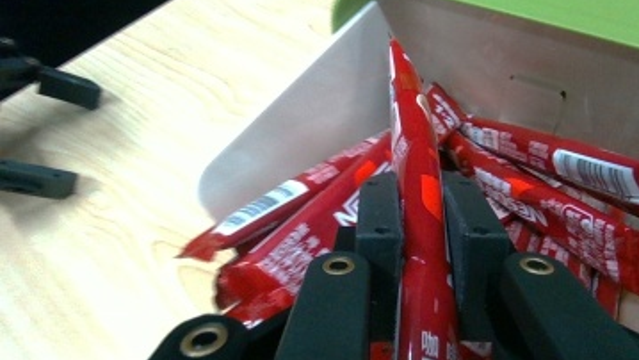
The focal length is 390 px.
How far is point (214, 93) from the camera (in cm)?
32.0
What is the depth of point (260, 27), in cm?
37.1
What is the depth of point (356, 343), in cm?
5.3
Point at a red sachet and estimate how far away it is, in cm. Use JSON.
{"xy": [258, 218], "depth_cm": 12.6}
